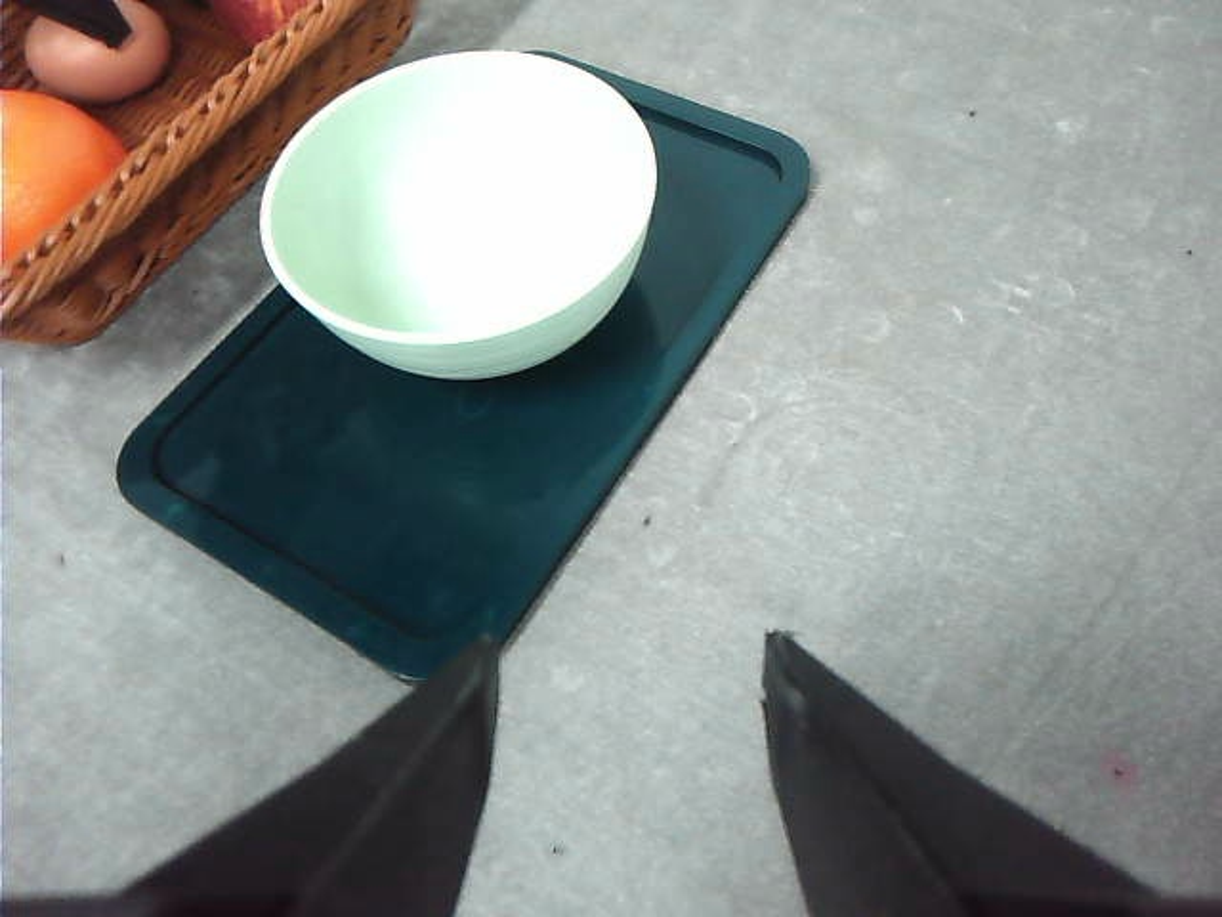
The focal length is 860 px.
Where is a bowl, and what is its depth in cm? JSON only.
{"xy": [455, 214], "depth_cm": 34.3}
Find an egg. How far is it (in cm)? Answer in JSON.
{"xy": [69, 62], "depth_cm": 37.7}
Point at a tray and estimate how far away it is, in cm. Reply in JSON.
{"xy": [405, 507], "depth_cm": 30.3}
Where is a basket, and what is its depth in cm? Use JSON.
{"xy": [205, 132], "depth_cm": 32.1}
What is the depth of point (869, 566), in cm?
28.6
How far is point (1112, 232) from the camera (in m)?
0.345
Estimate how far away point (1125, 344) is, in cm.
32.0
